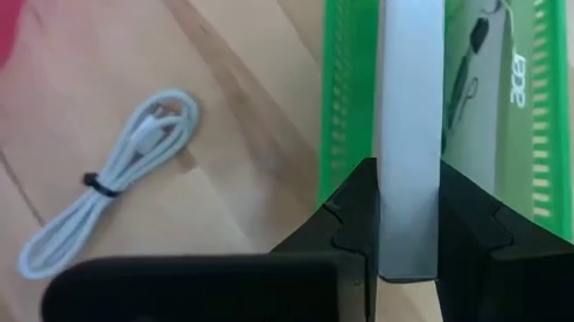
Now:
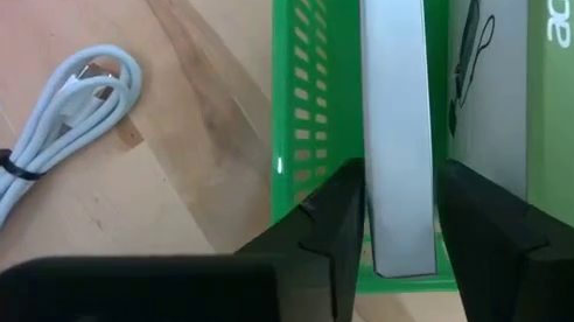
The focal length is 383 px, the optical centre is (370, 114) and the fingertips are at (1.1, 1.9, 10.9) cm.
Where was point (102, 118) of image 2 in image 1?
[167, 147]
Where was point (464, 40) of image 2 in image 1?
[456, 88]
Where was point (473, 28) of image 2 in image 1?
[462, 81]
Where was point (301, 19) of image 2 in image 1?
[338, 66]
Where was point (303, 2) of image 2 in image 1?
[339, 56]
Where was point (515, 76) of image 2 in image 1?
[489, 123]
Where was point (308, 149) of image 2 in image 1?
[341, 161]
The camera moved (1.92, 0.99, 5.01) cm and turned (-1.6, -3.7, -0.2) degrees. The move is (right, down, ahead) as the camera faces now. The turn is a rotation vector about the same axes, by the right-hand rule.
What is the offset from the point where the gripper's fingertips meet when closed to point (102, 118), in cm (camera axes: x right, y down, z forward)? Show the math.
Match in image 1: (167, 147)
Lens distortion: small
With the camera's turn undone = (167, 147) rotated by (1.6, 3.7, 0.2) degrees = (198, 135)
Parallax in x = 198 − 102 = 96 px
Pixels from centre = 198 − 370 = -172 px
Depth = (focal length × move right − pixels from centre × move ahead) ÷ parallax = (383 × 1.92 − (-172) × 5.01) ÷ 96 = (735.36 − (-861.72)) ÷ 96 = 1597.08 ÷ 96 = 16.6 cm
Right of the camera ≈ -11.8 cm
Down from the camera ≈ 0.2 cm
Offset = (right, down, depth) − fingertips = (-11.8, 0.2, 16.6) − (1.1, 1.9, 10.9) = (-12.9, -1.7, 5.7) cm
Between the fingers? no
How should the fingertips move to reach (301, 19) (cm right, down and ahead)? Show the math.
Match in image 1: (338, 66)
Lens distortion: small
With the camera's turn undone = (338, 66) rotated by (1.6, 3.7, 0.2) degrees = (363, 55)
Parallax in x = 363 − 301 = 62 px
Pixels from centre = 363 − 370 = -7 px
Depth = (focal length × move right − pixels from centre × move ahead) ÷ parallax = (383 × 1.92 − (-7) × 5.01) ÷ 62 = (735.36 − (-35.07)) ÷ 62 = 770.43 ÷ 62 = 12.4 cm
Right of the camera = (x − centre x) × depth ÷ focal length = (301 − 370) × 12.4 ÷ 383 = -2.2 cm
Down from the camera = (y − centre y) × depth ÷ focal length = (19 − 114) × 12.4 ÷ 383 = -3.1 cm
Offset = (right, down, depth) − fingertips = (-2.2, -3.1, 12.4) − (1.1, 1.9, 10.9) = (-3.3, -5.0, 1.5) cm
Between the fingers? no
